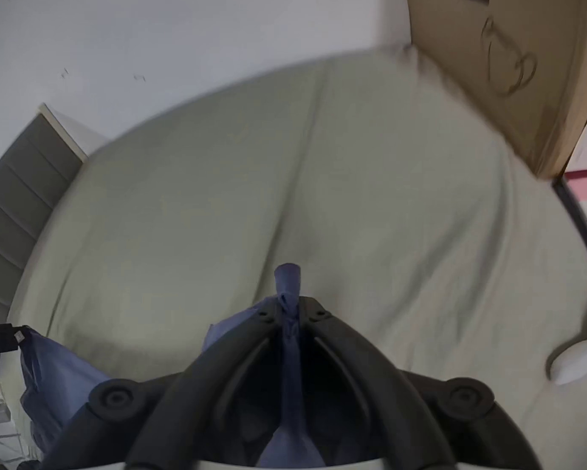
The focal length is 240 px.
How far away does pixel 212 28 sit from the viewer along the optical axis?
50.7 centimetres

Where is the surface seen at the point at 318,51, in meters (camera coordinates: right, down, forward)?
(0.082, -0.553, 0.585)

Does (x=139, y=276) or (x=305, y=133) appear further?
(x=305, y=133)

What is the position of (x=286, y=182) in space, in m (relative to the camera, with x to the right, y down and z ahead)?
(-0.009, -0.075, 0.341)

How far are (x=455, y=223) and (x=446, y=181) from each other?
0.208ft

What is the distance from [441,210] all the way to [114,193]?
693 millimetres

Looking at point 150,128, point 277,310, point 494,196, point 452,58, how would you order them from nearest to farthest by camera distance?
point 277,310
point 494,196
point 452,58
point 150,128

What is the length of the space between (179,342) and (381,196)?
0.305 metres

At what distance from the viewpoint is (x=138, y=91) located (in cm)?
66.1

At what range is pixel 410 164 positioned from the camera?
0.297 metres

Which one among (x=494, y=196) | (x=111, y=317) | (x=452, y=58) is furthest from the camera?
(x=452, y=58)

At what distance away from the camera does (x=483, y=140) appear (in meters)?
0.280

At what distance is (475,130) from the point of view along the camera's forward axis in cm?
29.3

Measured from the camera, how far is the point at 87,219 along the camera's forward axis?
495mm

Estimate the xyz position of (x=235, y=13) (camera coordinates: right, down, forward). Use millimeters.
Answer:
(-167, -626, 474)

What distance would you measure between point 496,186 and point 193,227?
43.6cm

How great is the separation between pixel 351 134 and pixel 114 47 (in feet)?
2.822

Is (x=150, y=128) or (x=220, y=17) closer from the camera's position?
(x=220, y=17)

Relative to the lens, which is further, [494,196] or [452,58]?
[452,58]

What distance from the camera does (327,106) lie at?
1.385ft

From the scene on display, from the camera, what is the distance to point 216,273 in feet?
0.963

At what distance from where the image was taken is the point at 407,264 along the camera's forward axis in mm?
235

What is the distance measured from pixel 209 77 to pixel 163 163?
1.273 feet
